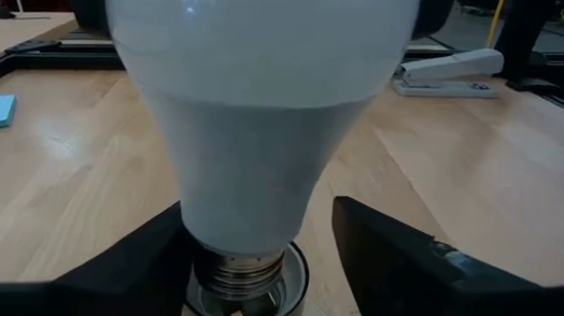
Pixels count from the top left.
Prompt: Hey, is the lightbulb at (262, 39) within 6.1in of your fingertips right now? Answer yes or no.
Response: yes

